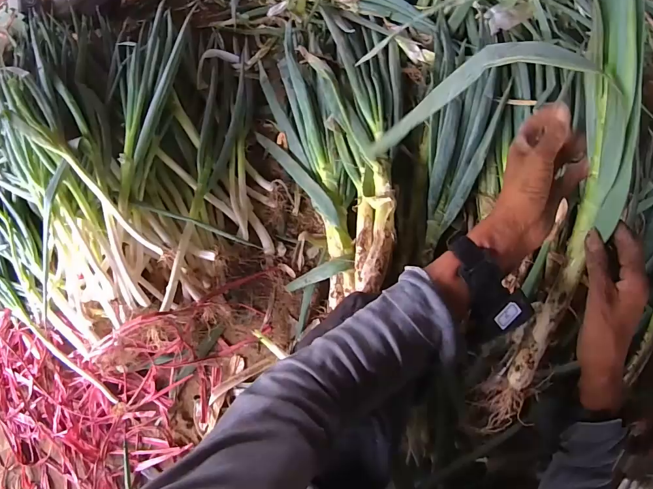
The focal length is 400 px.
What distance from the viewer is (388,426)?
39.5 cm

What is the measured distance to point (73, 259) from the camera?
0.742 m

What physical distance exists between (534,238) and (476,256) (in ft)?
0.235

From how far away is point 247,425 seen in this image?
27.5 cm

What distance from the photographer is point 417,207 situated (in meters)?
0.869

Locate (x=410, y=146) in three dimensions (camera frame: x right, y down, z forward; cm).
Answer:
(20.8, -22.6, 92.8)

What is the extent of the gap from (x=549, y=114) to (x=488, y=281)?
185 mm

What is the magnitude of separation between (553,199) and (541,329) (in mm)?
141

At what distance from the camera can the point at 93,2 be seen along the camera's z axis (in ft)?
3.376

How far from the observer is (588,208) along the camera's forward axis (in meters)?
0.343

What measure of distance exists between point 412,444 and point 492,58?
67.6cm

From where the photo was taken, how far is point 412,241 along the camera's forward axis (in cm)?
84.8

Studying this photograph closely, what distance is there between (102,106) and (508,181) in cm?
85.1

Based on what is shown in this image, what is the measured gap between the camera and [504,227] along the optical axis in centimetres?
35.4

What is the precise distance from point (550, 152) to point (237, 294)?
2.316 feet

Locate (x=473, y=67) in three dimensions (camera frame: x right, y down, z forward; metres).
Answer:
(0.156, -0.165, 0.353)

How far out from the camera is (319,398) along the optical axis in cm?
31.5

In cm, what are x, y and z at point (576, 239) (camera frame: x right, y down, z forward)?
(26.5, 0.2, 35.8)
